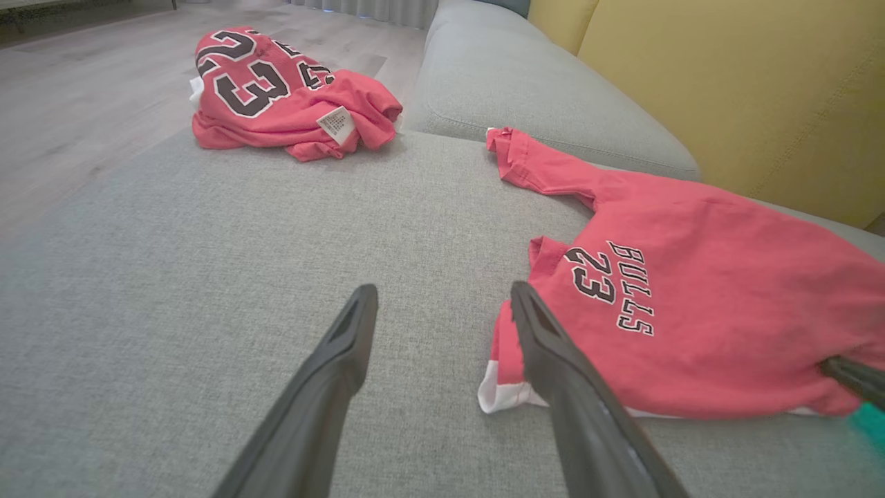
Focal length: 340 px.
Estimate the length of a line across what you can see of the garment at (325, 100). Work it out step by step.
Actual span ≈ 16.9 cm
Endpoints: (204, 84), (401, 110)
Span in pixels = √((401 - 204)² + (110 - 84)²) = 199 px
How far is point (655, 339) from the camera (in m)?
0.182
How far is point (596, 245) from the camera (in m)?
0.215
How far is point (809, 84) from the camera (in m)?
0.493
